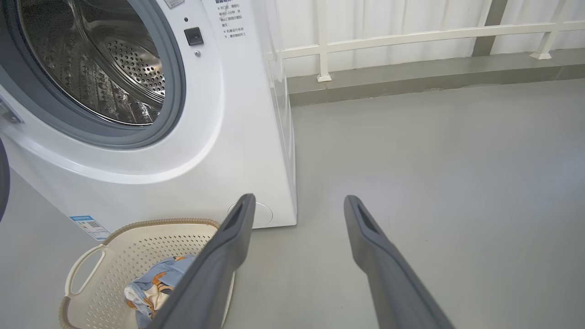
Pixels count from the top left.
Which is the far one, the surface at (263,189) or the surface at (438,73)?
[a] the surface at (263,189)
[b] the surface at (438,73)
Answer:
b
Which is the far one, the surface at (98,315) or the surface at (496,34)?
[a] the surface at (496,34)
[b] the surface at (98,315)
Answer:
a
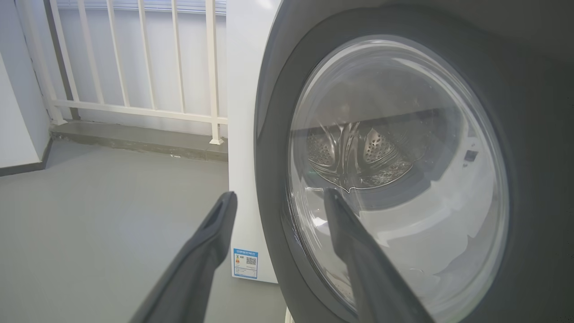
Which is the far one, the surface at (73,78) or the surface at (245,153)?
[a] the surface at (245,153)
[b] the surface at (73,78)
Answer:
b
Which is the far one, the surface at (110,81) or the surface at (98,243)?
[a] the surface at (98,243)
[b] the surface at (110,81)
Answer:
b
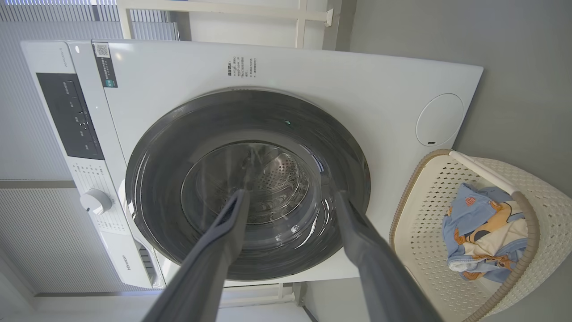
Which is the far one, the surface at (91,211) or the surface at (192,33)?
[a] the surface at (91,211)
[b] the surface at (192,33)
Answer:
b
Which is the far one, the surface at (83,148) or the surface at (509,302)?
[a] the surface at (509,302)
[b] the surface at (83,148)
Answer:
b
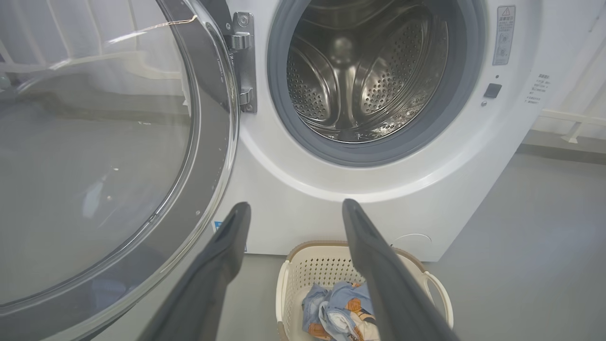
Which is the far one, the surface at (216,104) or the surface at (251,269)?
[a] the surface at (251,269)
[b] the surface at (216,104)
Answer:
a
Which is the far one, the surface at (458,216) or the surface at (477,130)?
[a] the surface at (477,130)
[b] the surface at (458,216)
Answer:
b
